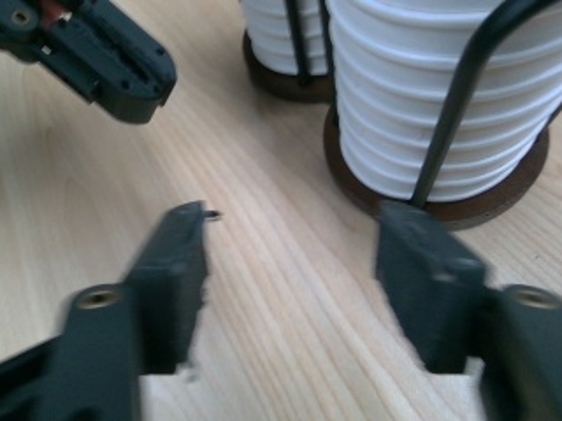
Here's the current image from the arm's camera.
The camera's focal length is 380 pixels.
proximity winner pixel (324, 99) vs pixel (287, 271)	pixel (287, 271)
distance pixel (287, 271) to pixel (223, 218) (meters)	0.048
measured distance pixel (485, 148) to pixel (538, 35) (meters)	0.049
